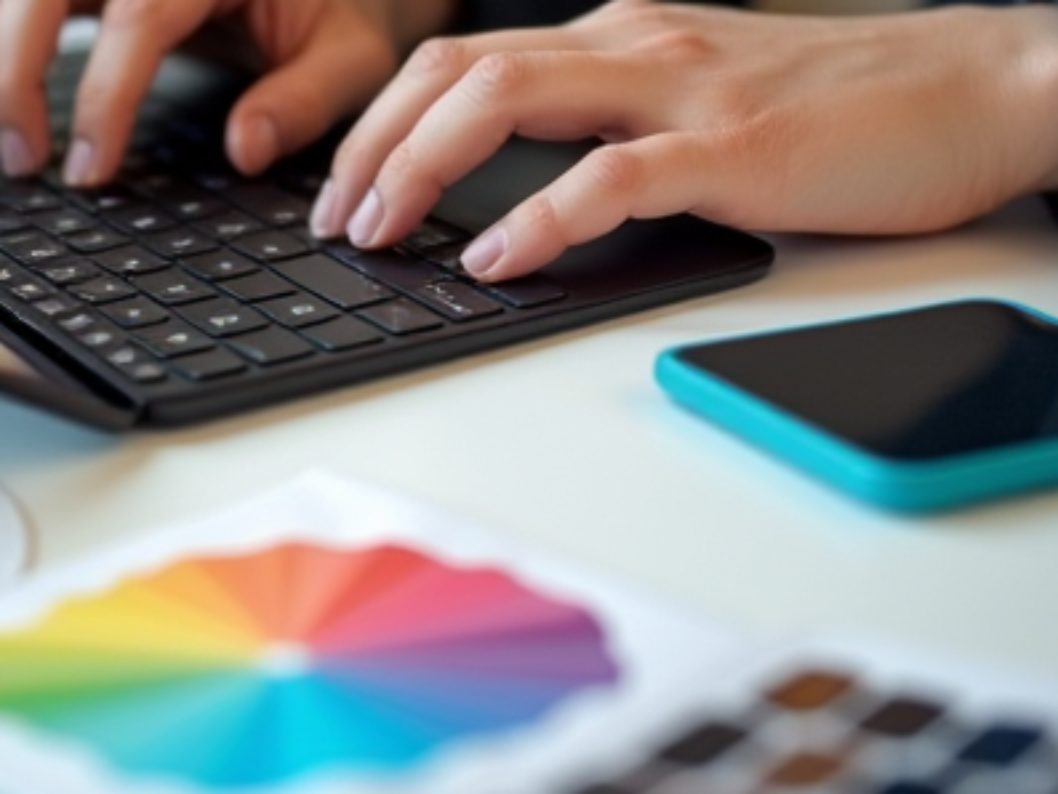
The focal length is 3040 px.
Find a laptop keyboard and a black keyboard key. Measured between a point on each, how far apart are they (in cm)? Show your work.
Laptop keyboard: at (145, 243), depth: about 72.9 cm
Black keyboard key: at (331, 281), depth: about 69.3 cm
Offset in the image plane: about 4.6 cm
Depth offset = 72.9 - 69.3 = 3.6 cm
Total distance = sqrt(offset in the image plane^2 + depth offset^2) = sqrt(4.6^2 + 3.6^2) = 5.8 cm
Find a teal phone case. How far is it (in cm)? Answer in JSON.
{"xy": [968, 464], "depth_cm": 58.2}
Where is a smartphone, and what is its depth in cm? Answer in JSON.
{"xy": [952, 403], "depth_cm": 61.0}
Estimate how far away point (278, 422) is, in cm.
63.8
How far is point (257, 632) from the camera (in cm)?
54.5
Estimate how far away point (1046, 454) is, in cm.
58.8
